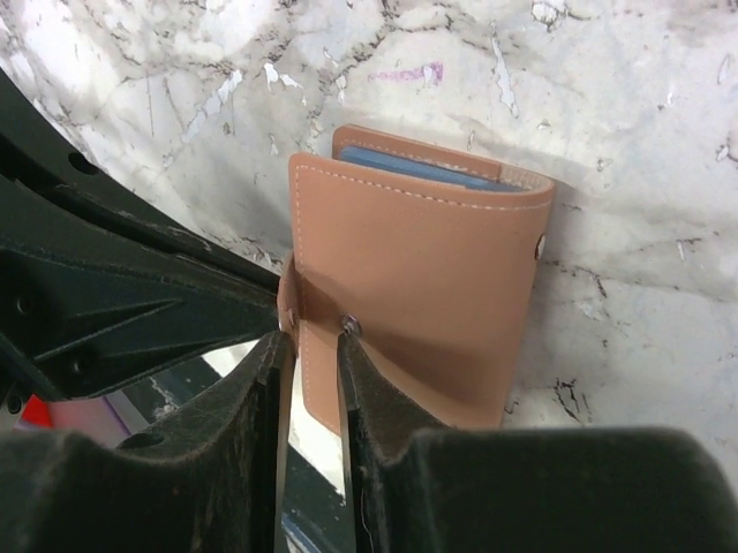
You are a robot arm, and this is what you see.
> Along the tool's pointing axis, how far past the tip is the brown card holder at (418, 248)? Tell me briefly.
Roughly 1.0 cm.
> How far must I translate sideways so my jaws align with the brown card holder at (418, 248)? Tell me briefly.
It's 2.8 cm to the right.
